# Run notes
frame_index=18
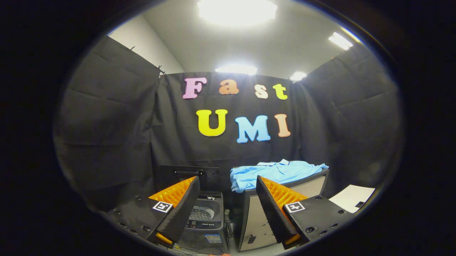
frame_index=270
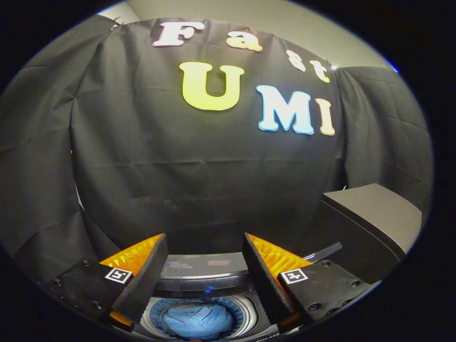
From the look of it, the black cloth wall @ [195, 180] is 27.4 inches from the camera.
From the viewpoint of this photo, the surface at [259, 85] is 27.7 inches away.
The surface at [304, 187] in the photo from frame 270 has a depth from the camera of 35.4 inches.
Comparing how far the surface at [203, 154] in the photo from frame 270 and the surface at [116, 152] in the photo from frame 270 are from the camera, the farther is the surface at [203, 154] in the photo from frame 270.
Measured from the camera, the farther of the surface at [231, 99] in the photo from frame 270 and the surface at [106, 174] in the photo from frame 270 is the surface at [231, 99] in the photo from frame 270.
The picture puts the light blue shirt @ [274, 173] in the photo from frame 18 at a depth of 16.0 inches.
